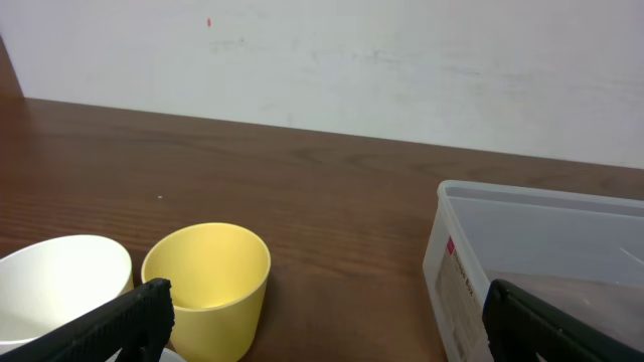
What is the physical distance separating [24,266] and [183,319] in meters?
0.109

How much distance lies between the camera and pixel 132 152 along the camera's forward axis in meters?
0.472

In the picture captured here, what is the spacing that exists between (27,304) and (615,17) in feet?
2.494

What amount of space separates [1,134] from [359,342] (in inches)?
22.80

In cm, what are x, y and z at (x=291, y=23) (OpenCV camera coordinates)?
(-5.2, -25.2, 51.7)

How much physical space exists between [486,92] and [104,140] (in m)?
0.623

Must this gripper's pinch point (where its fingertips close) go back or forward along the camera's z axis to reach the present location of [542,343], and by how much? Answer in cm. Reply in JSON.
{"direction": "back", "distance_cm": 2.8}

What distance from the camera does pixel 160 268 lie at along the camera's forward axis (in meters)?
0.219

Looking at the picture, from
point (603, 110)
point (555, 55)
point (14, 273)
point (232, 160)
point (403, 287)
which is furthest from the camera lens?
point (603, 110)

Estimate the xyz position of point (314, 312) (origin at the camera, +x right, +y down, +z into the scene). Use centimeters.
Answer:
(-0.8, 11.2, 28.1)

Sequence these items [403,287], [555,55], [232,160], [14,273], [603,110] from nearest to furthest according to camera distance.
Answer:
[14,273] → [403,287] → [232,160] → [555,55] → [603,110]

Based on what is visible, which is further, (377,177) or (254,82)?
(254,82)

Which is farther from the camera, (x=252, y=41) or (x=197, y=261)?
(x=252, y=41)

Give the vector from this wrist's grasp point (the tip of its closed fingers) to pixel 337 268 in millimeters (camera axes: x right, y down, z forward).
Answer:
(14, 53, 231)

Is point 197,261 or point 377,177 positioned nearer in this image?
point 197,261

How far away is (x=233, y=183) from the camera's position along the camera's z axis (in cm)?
43.3

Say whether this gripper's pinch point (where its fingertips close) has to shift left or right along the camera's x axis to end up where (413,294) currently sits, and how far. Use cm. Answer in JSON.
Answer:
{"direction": "right", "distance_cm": 8.6}

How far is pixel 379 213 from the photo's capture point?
41.3 cm

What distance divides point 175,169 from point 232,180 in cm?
8.2

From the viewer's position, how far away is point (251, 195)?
0.416 m

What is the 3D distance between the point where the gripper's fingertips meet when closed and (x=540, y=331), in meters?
0.054

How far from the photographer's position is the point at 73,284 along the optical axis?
0.726 ft

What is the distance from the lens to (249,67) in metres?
0.555

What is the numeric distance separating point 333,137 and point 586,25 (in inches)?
16.85

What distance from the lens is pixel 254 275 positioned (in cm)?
23.8

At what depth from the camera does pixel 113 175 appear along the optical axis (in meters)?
0.417

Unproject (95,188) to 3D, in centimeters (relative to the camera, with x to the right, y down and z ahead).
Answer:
(-27.6, 0.8, 39.1)
